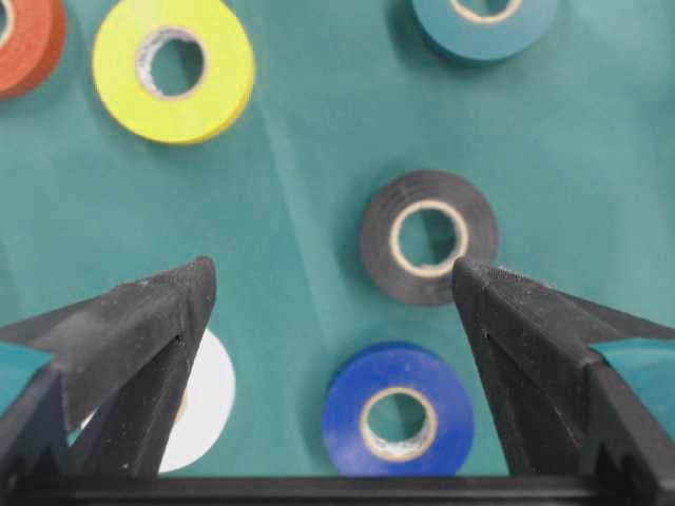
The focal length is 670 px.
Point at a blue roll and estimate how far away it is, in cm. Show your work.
Pixel: (392, 368)
Edges: (324, 409), (471, 409)
Size in pixels = 471 - 324 = 147 px
Physical size ≈ 7.2 cm
Distance from the camera = focal length * physical size / size in pixels = 670 * 7.2 / 147 = 32.8 cm
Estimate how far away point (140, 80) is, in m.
0.32
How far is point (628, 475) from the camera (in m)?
0.09
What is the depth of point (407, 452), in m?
0.33
